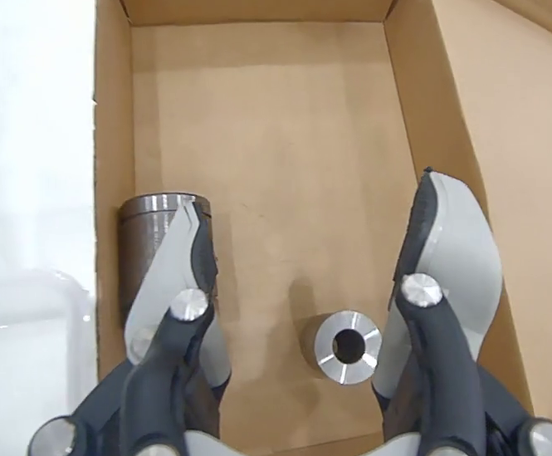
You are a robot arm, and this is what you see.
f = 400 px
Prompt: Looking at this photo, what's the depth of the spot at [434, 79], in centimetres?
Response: 25.3

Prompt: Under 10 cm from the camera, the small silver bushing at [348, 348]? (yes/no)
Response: No.

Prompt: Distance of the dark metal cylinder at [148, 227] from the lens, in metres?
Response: 0.220

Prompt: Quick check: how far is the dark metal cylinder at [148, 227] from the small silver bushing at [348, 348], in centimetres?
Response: 12.6

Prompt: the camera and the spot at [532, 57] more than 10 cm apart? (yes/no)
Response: Yes.

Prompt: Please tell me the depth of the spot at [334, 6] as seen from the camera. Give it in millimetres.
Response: 292

